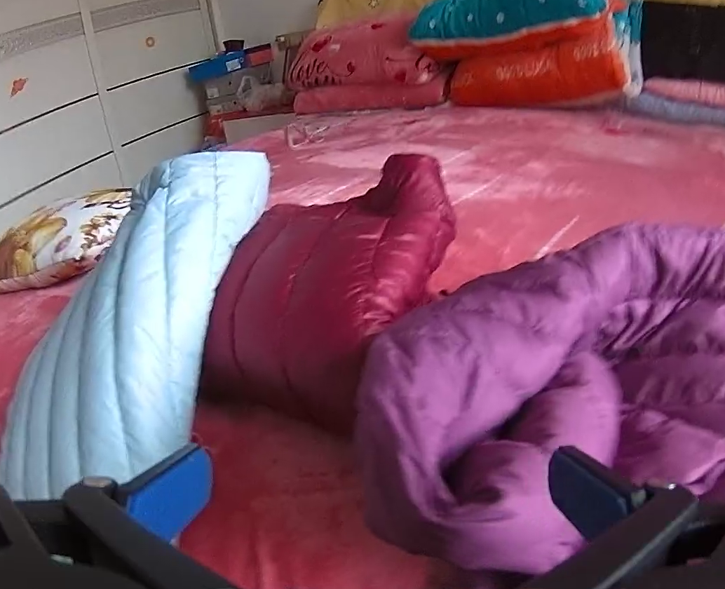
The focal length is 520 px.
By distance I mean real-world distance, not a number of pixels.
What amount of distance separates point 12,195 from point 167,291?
1.957 metres

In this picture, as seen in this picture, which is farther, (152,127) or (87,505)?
(152,127)

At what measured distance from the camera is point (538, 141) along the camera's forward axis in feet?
3.620

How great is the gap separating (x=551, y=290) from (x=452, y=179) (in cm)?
66.1

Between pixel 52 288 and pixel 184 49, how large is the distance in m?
2.106

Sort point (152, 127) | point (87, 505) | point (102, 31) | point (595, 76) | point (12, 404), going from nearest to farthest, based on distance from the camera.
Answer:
point (87, 505), point (12, 404), point (595, 76), point (102, 31), point (152, 127)

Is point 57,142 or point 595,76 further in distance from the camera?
point 57,142

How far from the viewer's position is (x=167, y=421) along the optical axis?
335mm

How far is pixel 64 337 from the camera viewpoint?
386 millimetres

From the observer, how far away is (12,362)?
0.575 meters

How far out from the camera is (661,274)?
34.4cm

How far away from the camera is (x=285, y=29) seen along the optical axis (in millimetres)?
2313

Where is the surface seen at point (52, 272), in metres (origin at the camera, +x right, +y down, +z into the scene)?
(-0.497, -0.041, 0.735)

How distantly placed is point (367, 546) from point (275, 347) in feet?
0.472

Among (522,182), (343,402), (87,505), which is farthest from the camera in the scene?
(522,182)

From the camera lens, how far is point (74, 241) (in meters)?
0.742

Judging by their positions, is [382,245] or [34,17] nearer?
[382,245]

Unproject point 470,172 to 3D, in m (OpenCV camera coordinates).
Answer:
(0.199, -0.229, 0.947)

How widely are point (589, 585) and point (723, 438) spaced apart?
0.265 m

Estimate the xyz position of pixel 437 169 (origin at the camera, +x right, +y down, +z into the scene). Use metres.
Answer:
(0.079, -0.134, 0.546)

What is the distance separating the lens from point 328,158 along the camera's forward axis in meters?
1.194

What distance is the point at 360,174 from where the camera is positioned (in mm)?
1007

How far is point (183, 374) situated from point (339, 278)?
13.4cm
